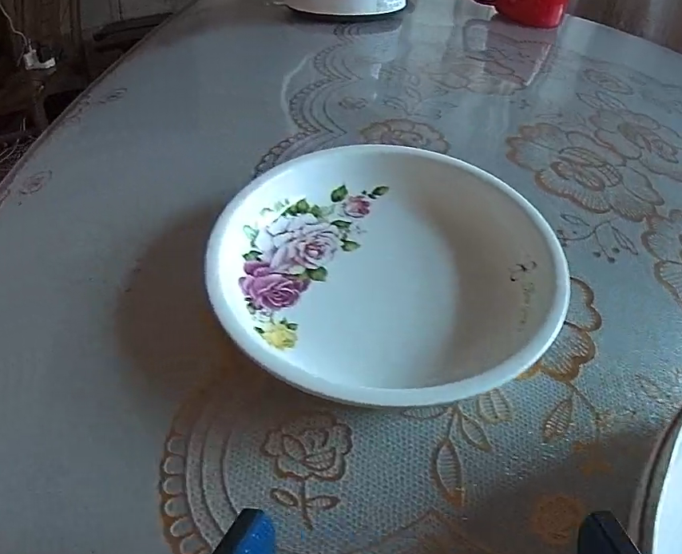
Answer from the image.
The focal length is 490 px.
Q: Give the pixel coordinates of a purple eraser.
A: No purple eraser in this image.
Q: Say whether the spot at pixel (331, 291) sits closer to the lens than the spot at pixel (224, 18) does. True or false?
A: True.
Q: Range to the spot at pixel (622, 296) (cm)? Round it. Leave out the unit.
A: 23
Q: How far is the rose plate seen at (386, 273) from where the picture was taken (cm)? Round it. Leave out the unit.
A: 22
